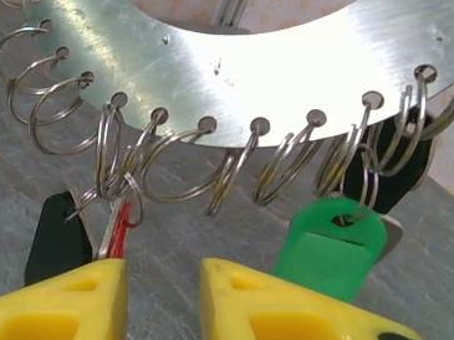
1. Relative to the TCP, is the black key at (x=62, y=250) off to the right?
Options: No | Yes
No
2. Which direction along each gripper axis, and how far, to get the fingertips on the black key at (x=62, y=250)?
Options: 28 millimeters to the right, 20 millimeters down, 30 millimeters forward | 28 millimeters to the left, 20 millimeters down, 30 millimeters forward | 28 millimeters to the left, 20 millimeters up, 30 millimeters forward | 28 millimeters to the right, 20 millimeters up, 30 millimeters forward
28 millimeters to the left, 20 millimeters down, 30 millimeters forward
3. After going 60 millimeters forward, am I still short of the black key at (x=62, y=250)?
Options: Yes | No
No
